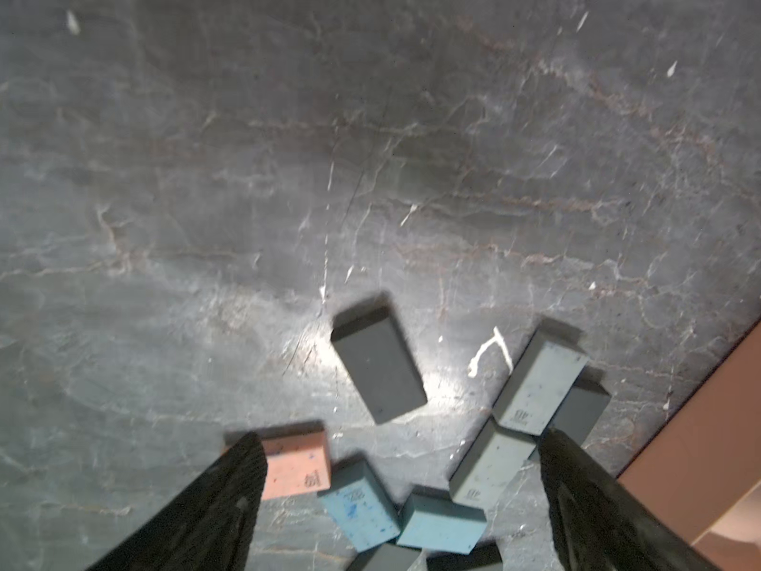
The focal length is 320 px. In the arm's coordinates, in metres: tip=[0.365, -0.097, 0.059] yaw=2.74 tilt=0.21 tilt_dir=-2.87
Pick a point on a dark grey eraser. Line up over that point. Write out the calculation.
Dark grey eraser: at (367, 341)
Going straight down, the gripper lands at: (388, 376)
Error right in the picture ≈ -0.008 m
Error up in the picture ≈ 0.015 m
Picture right, in the arm's axes = (cos(yaw), sin(yaw)) = (cos(2.74), sin(2.74)) = (-0.920, 0.391)
Picture up, in the arm's axes = (-sin(yaw), cos(yaw)) = (-0.391, -0.920)
Move = error right × picture right + error up × picture up = -0.008 × (-0.920, 0.391) + 0.015 × (-0.391, -0.920) = (0.001, -0.017) m
New position = tip + move = (0.365, -0.097) + (0.001, -0.017) = (0.366, -0.114) m
Length of the move = √(0.001² + (-0.017)²) = 0.017 m
Lined up to begin with (within 0.02 m)? 0.017 < 0.02, so yes
